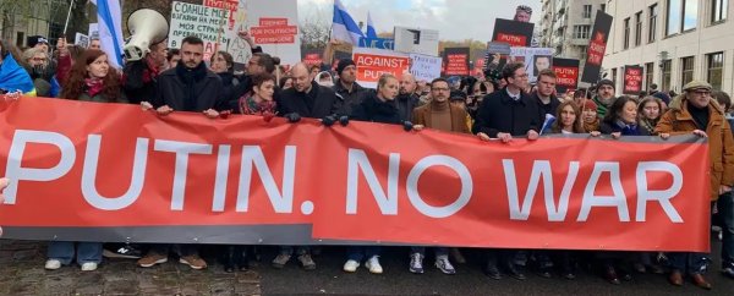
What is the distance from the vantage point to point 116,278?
5188 mm

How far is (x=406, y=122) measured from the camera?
5668mm

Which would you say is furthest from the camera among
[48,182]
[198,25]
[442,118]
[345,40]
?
[345,40]

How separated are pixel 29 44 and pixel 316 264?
5568 mm

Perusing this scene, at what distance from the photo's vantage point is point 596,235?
18.8 feet

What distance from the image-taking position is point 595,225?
5.73m

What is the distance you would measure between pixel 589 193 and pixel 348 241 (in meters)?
2.11

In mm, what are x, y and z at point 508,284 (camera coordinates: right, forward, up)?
(1181, 5590, -1140)

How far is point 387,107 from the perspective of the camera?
19.6 ft

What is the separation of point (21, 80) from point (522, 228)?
448 centimetres

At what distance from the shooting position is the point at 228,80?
23.3ft

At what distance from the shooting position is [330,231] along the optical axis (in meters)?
5.53

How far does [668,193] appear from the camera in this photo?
18.9 ft

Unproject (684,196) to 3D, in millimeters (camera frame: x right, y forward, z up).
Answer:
(2740, 5773, -417)

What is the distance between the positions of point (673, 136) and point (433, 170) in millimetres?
2150

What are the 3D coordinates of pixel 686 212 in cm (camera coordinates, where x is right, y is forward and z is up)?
(276, 578, -55)

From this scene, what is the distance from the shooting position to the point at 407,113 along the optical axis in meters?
6.94

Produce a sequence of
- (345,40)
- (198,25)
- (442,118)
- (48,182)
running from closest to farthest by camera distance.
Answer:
(48,182), (442,118), (198,25), (345,40)

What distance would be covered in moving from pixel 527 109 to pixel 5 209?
4.50 meters

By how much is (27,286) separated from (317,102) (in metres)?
2.72

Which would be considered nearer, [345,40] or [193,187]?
[193,187]

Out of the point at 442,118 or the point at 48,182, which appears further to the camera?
the point at 442,118

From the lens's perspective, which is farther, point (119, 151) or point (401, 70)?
point (401, 70)
